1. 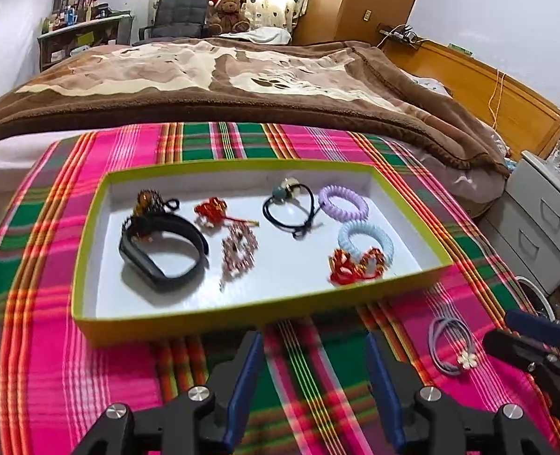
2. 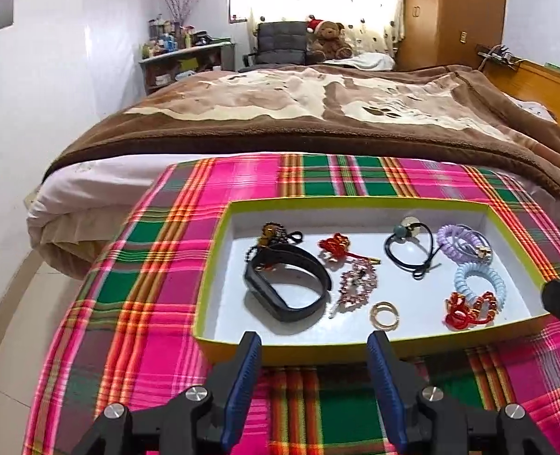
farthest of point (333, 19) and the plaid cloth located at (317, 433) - point (333, 19)
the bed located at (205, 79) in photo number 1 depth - 76.5 centimeters
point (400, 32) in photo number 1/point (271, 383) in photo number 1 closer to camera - point (271, 383) in photo number 1
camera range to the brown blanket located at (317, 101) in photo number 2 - 93.0 centimeters
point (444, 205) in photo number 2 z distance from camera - 26.3 centimeters
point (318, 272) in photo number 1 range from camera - 21.8 centimeters
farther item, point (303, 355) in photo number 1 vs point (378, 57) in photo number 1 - point (378, 57) in photo number 1
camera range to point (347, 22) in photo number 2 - 203.5 centimeters
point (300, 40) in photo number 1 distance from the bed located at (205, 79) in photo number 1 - 183.0 centimeters
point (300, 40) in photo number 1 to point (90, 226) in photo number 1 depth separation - 193.5 centimeters
